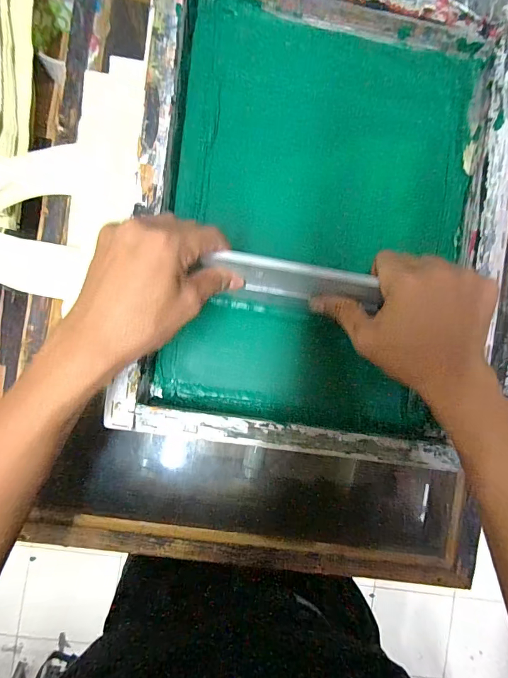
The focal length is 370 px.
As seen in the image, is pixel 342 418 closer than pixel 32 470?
No

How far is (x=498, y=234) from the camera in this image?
1.178 ft

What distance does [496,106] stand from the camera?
0.368 metres

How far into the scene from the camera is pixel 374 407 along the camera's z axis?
1.150ft

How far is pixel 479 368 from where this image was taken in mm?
269

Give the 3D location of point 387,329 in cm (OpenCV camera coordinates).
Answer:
(10.0, -0.6, 27.6)

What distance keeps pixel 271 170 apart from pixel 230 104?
7.3 centimetres

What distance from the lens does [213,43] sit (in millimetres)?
388

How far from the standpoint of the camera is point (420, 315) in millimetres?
263

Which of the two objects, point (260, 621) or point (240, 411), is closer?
point (240, 411)

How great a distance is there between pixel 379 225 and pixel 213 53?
0.762 feet

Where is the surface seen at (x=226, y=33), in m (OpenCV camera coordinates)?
(-0.026, -0.295, 0.390)

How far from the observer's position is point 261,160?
39.6 centimetres

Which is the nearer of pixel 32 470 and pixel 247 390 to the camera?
pixel 32 470

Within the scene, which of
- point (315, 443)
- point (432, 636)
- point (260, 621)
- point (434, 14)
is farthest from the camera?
point (432, 636)

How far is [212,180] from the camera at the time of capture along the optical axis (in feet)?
1.262

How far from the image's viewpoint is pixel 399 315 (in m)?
0.270

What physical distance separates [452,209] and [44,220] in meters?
0.410

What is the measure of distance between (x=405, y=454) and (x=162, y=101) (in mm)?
388

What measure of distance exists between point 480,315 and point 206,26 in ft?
1.224

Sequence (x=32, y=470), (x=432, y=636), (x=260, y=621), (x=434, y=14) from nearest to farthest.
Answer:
(x=32, y=470)
(x=434, y=14)
(x=260, y=621)
(x=432, y=636)

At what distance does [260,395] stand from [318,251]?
6.31 inches

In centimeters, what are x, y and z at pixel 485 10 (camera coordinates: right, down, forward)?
(21.6, -30.3, 36.7)
